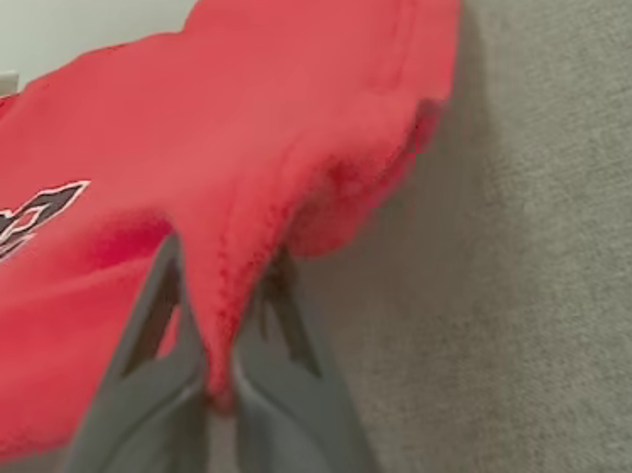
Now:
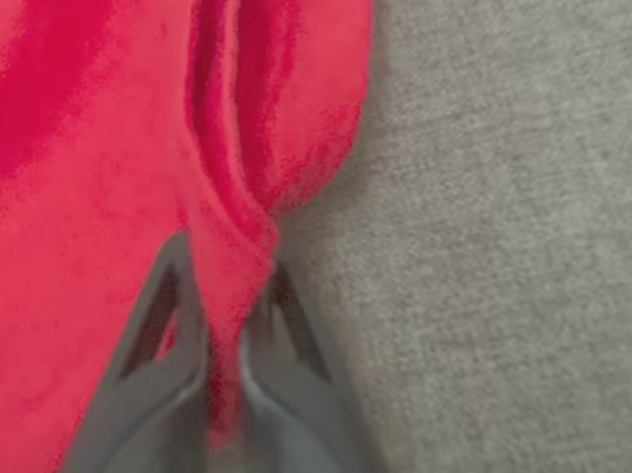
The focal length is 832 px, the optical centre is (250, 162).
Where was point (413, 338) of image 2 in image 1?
out of view
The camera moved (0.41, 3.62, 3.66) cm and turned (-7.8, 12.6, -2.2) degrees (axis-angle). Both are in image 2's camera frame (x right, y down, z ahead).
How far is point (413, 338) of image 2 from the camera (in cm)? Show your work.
In image 1: out of view, so can't triangulate
Depth by eye: about 9.6 cm
